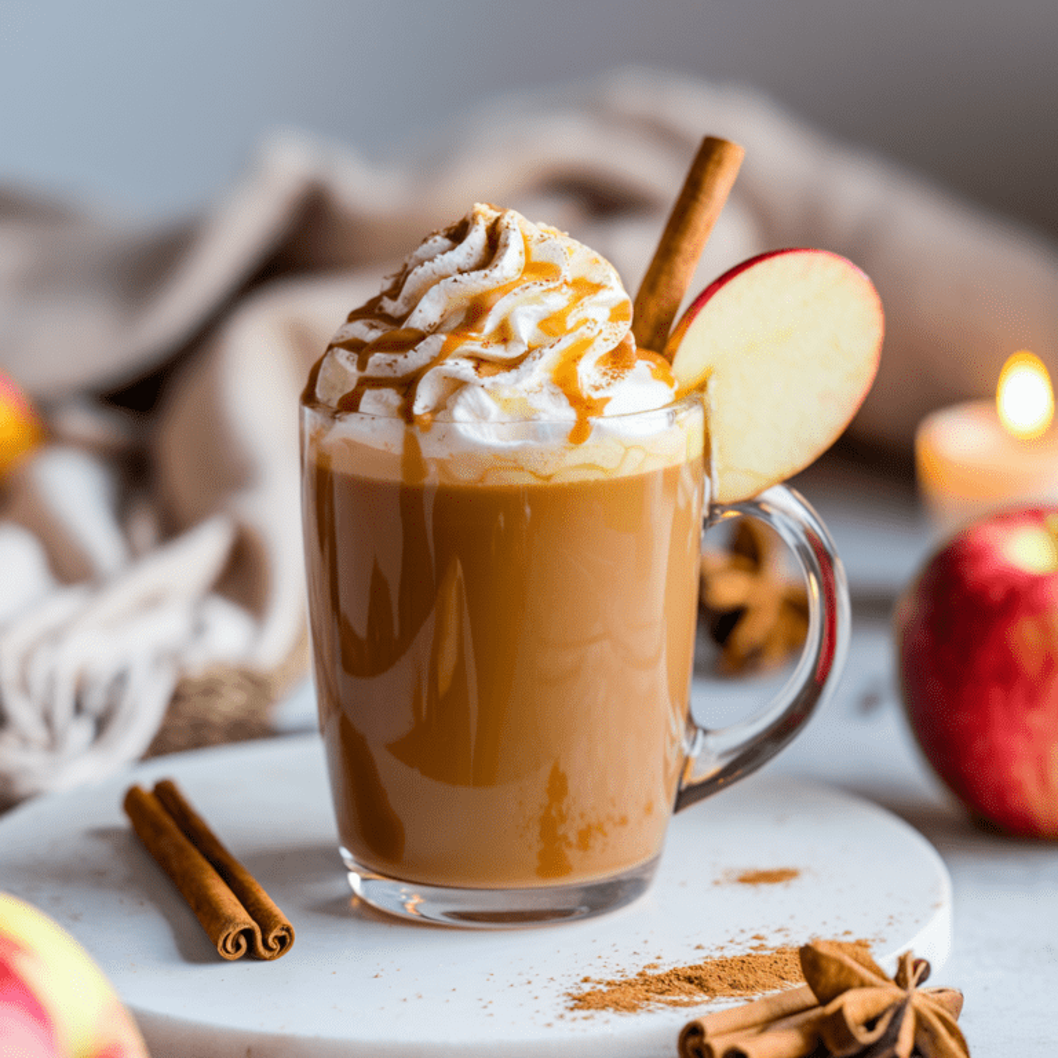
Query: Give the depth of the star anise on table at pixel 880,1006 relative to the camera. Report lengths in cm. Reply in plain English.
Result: Along the camera's viewing axis, the star anise on table at pixel 880,1006 is 42.9 centimeters out.
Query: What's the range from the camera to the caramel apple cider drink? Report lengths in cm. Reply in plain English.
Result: Measured from the camera, the caramel apple cider drink is 46.0 centimeters away.
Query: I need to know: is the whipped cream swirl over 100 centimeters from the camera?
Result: no
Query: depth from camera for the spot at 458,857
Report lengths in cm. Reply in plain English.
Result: Seen from the camera, the spot at 458,857 lies at a depth of 47.6 centimeters.
